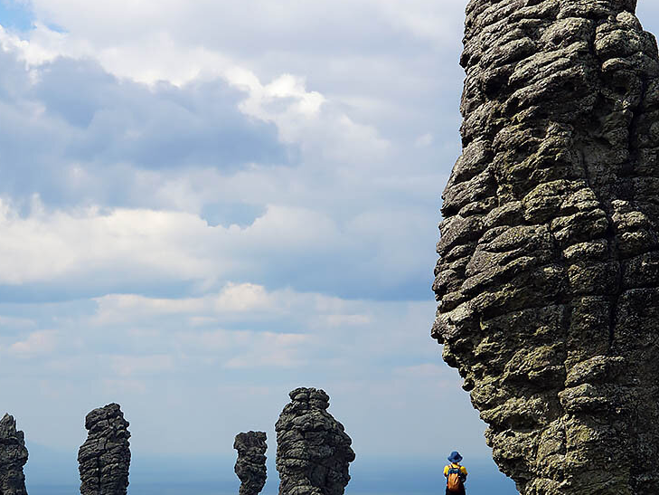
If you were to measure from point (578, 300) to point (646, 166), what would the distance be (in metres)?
14.0

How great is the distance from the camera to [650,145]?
68523mm

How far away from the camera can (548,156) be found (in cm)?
6703

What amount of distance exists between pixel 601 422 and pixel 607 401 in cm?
189

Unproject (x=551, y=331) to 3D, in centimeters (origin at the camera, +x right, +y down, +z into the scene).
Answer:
(1867, 708, 6490)

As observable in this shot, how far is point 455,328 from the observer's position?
68547 mm

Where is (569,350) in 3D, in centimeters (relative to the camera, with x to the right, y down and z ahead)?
(2001, 864, 6466)

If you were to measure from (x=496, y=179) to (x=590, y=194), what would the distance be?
8510mm

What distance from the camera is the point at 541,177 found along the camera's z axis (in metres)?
67.6

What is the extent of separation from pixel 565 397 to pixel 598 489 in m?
7.49

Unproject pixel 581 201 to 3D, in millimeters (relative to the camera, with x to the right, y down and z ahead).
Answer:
(21352, -3914, 65589)

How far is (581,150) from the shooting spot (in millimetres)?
68842

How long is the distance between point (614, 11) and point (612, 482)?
4186 cm

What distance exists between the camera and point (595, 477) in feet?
204

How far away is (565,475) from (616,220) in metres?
21.7

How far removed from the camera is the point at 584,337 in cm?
6422

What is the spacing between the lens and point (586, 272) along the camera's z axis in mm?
64614

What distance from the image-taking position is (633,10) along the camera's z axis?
73188 millimetres
